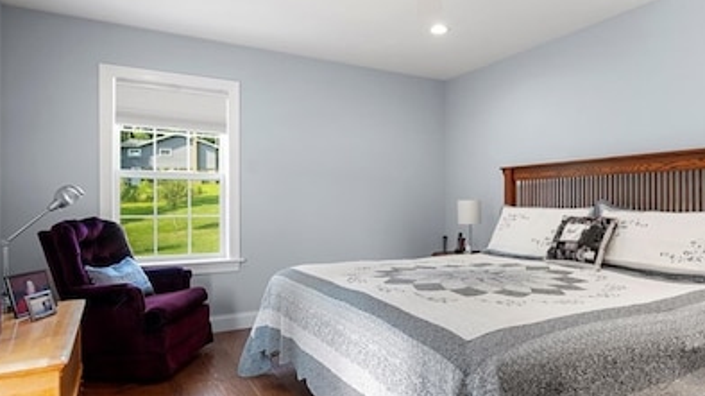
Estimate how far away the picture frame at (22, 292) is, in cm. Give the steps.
Endpoints: (20, 272), (26, 316)
Physical size: about 21.4 cm
Apparent size = sqrt((26 - 20)^2 + (316 - 272)^2) = 44 px
Focal length: about 470 px
Distance = focal length * physical size / apparent size = 470 * 21.4 / 44 = 228.6 cm
